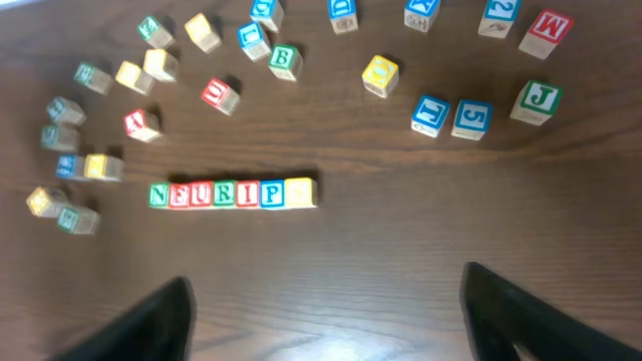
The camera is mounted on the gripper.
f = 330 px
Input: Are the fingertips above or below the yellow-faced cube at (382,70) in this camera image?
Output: Below
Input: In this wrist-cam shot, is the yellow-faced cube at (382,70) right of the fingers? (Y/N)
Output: Y
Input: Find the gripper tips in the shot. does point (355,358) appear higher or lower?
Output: Lower
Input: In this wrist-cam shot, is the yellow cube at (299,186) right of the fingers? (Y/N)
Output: N
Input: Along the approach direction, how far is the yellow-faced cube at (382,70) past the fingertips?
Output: Roughly 300 mm
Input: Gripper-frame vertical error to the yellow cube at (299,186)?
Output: 84 mm down
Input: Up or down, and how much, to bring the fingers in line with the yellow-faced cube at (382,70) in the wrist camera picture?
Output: 31 mm up
